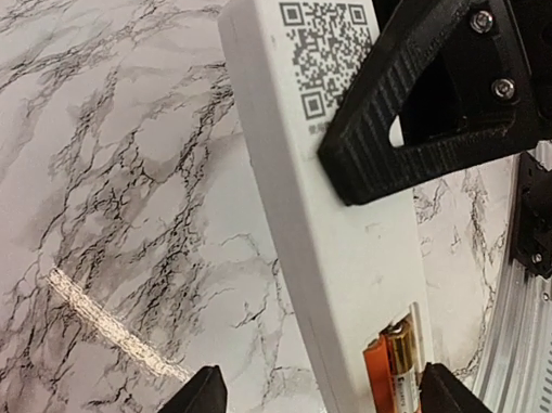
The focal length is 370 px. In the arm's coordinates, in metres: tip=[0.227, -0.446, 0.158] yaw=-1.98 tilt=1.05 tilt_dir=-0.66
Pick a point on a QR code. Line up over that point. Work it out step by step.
QR code: pixel (319, 47)
Where the gripper would land: (323, 385)
Gap right in the image ~ -0.024 m
Gap up in the image ~ 0.060 m
Image right, in the arm's axes = (cos(yaw), sin(yaw)) = (cos(-1.98), sin(-1.98)) = (-0.398, -0.917)
Image up, in the arm's axes = (-sin(yaw), cos(yaw)) = (0.917, -0.398)
Move = gap right * image right + gap up * image up = -0.024 * (-0.398, -0.917) + 0.060 * (0.917, -0.398) = (0.065, -0.002) m
New position = tip + move = (0.227, -0.446) + (0.065, -0.002) = (0.292, -0.448) m
Distance to move = sqrt(0.065**2 + (-0.002)**2) = 0.065 m
Lined up before moving (within 0.02 m)? 0.065 >= 0.02, so no
